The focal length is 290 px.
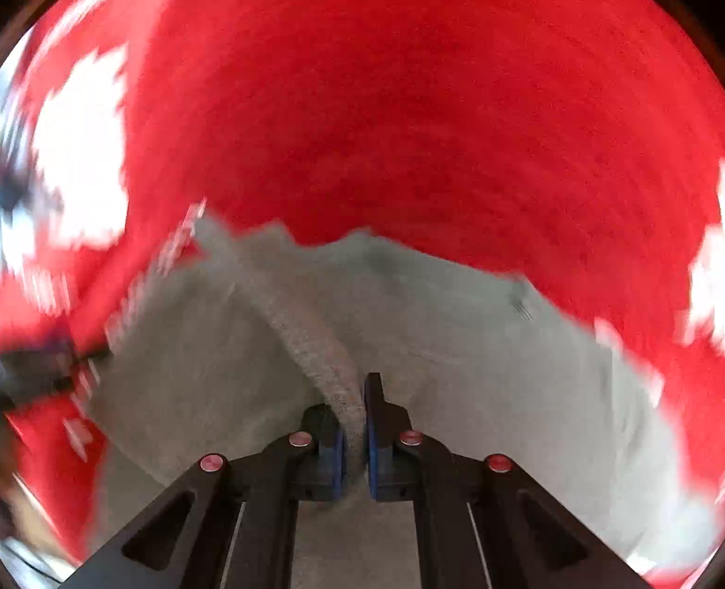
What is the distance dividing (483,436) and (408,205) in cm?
17.0

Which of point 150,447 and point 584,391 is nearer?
point 150,447

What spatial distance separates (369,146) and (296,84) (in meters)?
0.067

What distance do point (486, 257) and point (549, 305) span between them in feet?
0.232

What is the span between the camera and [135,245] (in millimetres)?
297

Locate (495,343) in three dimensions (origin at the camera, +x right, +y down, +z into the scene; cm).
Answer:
(9.7, 3.5, 19.2)

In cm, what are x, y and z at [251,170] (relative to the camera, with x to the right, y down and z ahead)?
(-9.4, -10.8, 21.9)

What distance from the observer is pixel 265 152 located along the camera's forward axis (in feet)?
0.654

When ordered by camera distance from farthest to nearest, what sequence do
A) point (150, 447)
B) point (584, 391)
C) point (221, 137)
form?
point (221, 137) → point (584, 391) → point (150, 447)

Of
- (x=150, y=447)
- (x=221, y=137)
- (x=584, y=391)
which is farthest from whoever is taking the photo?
(x=221, y=137)

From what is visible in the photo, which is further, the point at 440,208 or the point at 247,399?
the point at 440,208

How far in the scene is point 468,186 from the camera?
0.176 m

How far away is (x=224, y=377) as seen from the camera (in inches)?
6.58

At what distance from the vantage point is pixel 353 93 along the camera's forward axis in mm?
148

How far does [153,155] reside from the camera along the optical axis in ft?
0.722

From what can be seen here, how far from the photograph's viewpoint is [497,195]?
0.172 meters

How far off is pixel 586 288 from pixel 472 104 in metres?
0.191

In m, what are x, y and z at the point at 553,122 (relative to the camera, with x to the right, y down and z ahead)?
(0.113, -0.103, 0.120)

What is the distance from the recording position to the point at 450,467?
0.200 ft

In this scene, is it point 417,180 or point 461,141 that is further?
point 417,180

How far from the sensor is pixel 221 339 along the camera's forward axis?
18.3 cm

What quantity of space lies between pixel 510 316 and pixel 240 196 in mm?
266

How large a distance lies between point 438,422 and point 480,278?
0.401 ft
